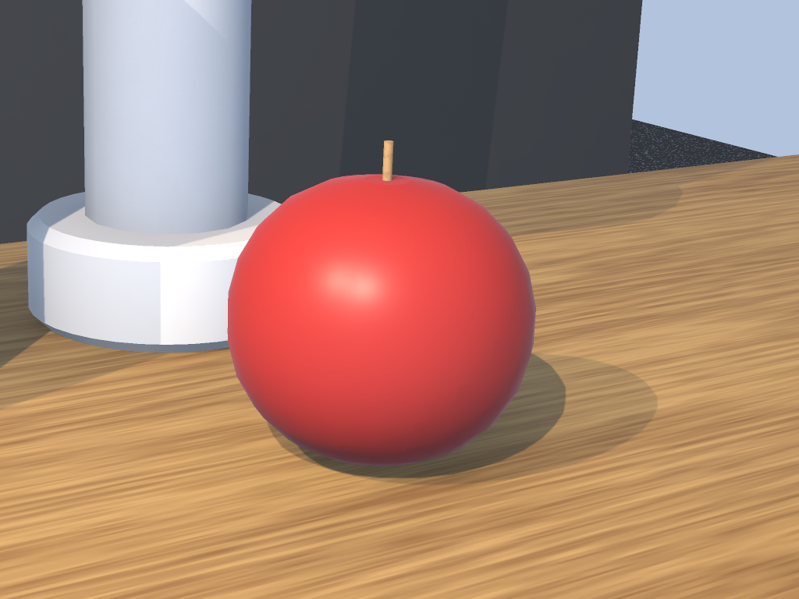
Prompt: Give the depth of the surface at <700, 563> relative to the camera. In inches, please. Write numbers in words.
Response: Fifteen inches

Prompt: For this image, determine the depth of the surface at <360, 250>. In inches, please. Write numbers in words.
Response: Fifteen inches

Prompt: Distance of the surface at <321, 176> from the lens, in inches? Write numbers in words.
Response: Thirty-five inches

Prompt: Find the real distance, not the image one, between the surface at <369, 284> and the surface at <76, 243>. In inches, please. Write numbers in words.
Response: Six inches

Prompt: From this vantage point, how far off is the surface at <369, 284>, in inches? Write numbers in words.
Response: Fifteen inches

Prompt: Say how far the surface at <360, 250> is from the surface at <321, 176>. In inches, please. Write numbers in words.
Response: Twenty inches

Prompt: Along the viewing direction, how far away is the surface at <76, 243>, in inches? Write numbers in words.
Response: Twenty inches

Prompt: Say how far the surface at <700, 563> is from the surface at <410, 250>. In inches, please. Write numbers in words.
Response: Four inches

